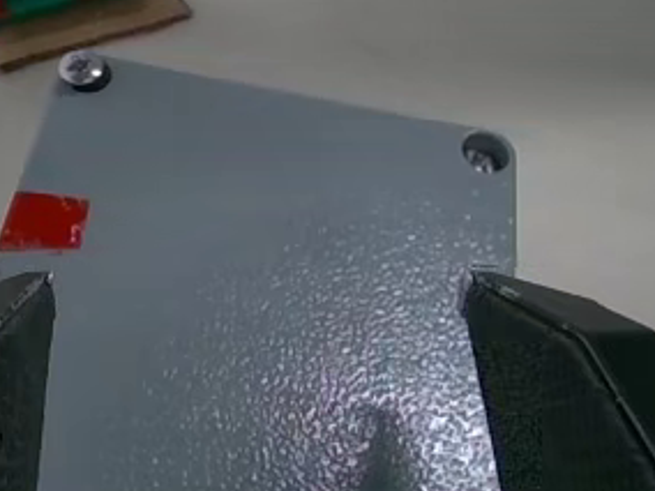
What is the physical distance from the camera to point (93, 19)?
22.5 centimetres

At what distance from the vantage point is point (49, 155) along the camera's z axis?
134 millimetres

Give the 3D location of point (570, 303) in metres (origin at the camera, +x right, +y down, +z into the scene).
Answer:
(0.022, 0.005, 0.089)

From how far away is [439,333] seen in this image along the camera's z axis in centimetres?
13.1

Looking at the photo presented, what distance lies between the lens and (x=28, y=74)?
8.64 inches

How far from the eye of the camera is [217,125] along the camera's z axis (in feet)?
0.477

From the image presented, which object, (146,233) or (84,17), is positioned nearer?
(146,233)

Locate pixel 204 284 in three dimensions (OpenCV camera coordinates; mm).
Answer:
(-17, 5, 127)

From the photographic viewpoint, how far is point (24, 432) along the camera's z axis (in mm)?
78

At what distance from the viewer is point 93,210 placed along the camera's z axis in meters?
0.130

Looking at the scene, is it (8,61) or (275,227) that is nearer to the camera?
(275,227)

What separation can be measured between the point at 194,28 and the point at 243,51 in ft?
0.048

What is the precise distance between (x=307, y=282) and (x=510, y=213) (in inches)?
1.21

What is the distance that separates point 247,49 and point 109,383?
0.469 feet

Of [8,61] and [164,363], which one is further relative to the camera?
[8,61]

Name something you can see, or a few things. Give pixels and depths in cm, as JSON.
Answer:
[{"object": "lid", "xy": [243, 206], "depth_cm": 13.7}]

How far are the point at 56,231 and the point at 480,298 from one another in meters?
0.062

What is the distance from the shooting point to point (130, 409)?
0.113 metres
